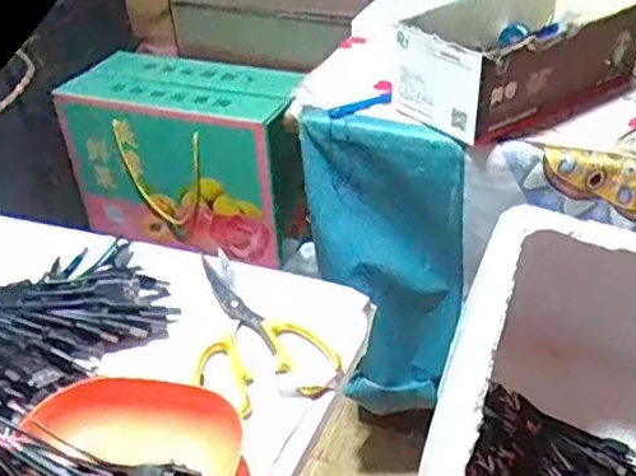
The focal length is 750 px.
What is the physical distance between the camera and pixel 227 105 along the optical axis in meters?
0.963

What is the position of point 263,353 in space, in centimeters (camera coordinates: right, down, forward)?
(-3.8, 8.1, 52.7)

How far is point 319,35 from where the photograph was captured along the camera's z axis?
1.008 meters

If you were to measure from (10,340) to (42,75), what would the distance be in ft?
2.018

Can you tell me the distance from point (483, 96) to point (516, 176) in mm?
90

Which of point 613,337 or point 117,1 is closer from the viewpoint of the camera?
point 613,337

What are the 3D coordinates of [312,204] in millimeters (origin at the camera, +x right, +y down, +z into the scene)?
(-6, -38, 851)

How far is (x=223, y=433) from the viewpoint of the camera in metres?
0.453

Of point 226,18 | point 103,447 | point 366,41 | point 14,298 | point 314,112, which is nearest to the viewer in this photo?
point 103,447

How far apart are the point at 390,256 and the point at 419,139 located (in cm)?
16.8

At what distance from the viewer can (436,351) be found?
0.911m

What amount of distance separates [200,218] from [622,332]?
590 millimetres

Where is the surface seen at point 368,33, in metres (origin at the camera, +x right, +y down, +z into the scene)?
(0.064, -0.256, 0.933)

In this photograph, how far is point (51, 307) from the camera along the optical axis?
548mm

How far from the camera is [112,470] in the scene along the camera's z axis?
0.441m

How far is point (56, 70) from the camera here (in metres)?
1.034

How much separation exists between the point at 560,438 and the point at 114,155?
0.702 m

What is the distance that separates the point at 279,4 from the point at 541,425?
0.645m

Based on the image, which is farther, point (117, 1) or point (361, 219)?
point (117, 1)

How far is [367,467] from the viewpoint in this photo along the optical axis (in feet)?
3.470

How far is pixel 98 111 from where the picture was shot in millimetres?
1014

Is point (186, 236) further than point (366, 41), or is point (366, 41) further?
point (186, 236)

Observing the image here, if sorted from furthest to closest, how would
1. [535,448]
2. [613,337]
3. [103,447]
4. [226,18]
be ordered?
[226,18] → [613,337] → [535,448] → [103,447]
